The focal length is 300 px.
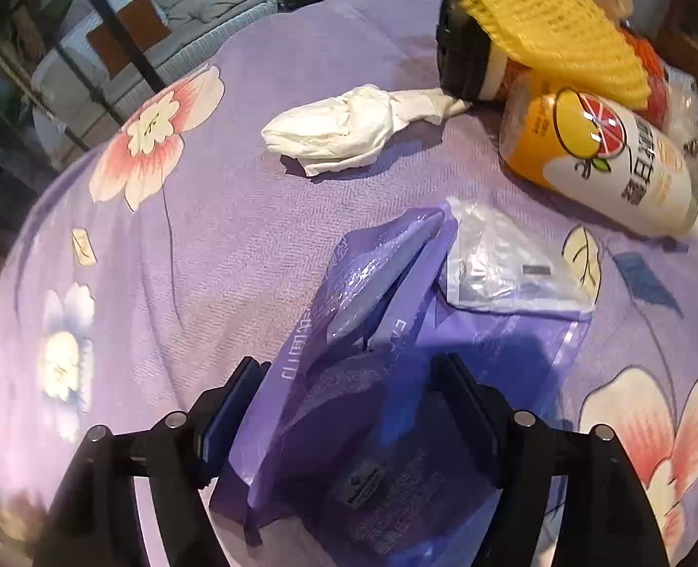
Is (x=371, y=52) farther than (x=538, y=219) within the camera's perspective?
Yes

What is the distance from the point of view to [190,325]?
0.375 ft

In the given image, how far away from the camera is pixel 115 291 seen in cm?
12.9

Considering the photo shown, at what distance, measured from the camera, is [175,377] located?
10.9cm

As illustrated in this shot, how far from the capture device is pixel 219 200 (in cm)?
12.9

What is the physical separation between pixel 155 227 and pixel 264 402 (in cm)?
11.4

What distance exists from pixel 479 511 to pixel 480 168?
13.3 cm

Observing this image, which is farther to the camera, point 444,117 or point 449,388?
point 444,117

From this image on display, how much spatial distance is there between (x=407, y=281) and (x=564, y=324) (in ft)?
0.203

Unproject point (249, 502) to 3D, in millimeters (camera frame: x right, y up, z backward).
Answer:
(-29, -63, -66)

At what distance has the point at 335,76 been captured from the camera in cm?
13.9

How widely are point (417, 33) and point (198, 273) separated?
0.637 ft

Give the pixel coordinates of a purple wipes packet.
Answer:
[351, 394]

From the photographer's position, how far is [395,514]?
0.077 metres

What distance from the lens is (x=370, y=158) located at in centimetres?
11.9

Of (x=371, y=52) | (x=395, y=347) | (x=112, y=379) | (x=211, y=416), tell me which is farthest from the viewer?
(x=371, y=52)

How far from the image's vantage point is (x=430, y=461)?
0.083 metres

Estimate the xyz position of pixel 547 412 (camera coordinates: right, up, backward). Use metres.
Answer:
(0.070, -0.046, -0.082)
